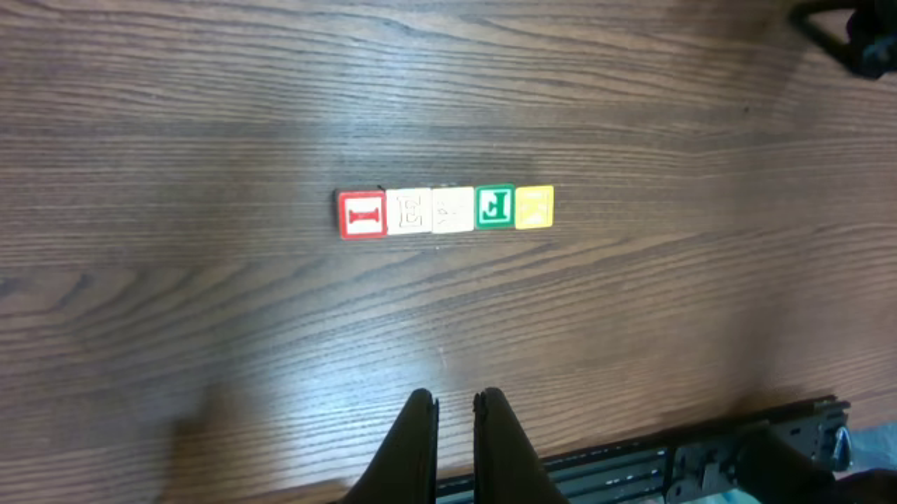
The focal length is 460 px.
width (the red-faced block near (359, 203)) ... 0.028m
